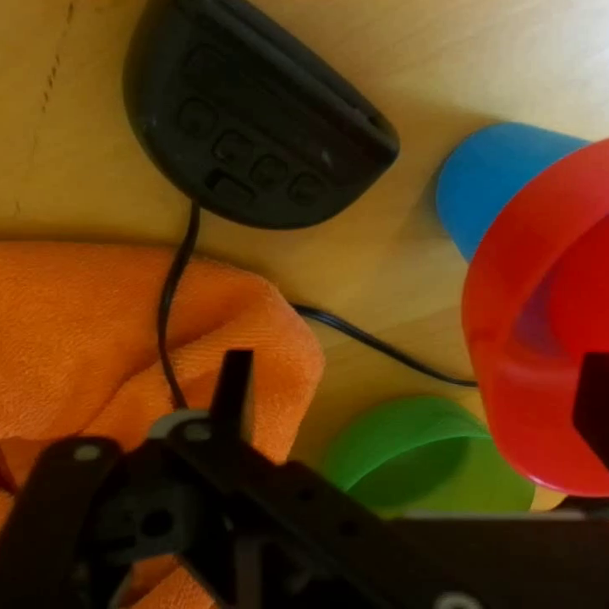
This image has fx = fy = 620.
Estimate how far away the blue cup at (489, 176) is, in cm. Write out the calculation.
Physical span ≈ 5.4 cm
Edge pixels: (441, 225), (539, 128)
Span in pixels = sqrt((539 - 441)^2 + (225 - 128)^2) = 138 px
Distance from the camera = focal length * physical span / span in pixels = 620 * 5.4 / 138 = 24.3 cm
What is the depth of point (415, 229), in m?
0.288
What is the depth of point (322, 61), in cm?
22.9
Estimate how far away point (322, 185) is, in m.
0.225
